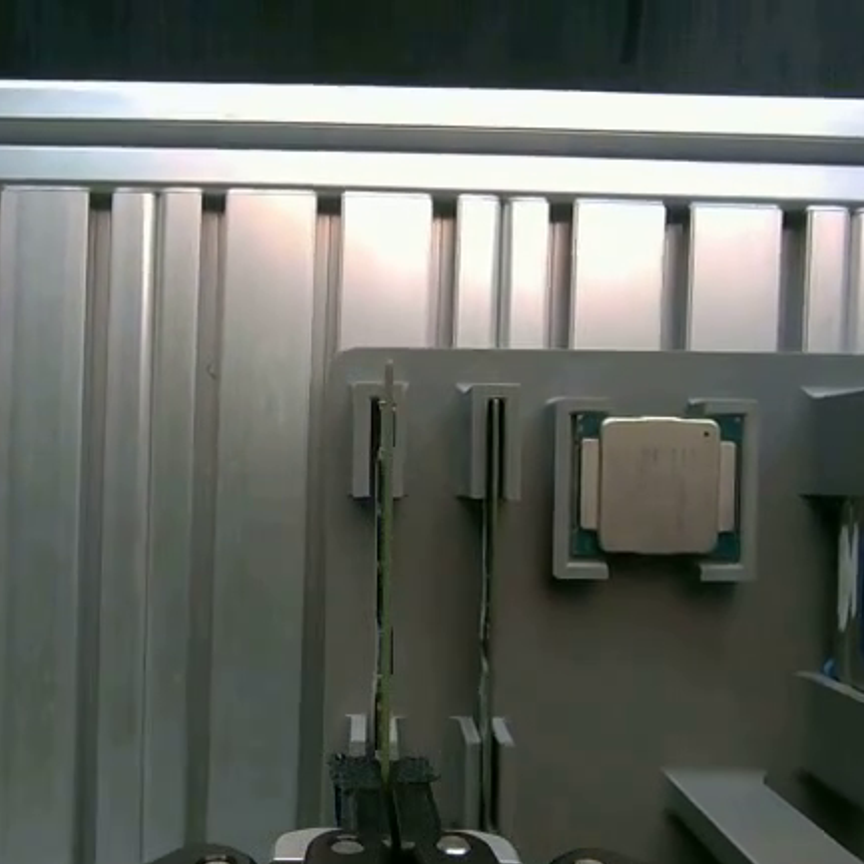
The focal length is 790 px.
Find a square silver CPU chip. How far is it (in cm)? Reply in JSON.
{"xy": [653, 469], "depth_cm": 24.7}
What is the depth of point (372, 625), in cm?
26.4
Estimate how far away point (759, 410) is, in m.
0.249
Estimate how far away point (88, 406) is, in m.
0.274
